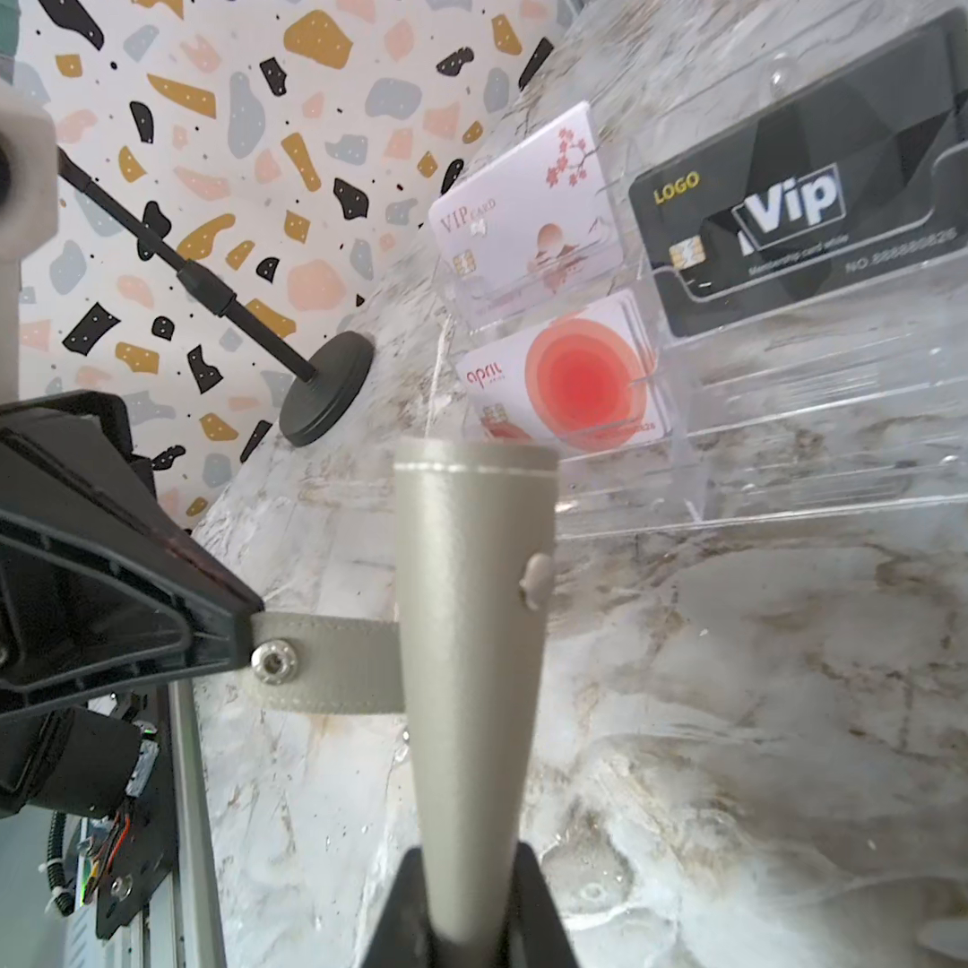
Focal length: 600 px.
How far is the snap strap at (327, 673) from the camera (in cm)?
13.5
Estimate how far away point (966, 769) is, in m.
0.16
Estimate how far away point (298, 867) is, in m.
0.30
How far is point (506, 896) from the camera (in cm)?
7.9
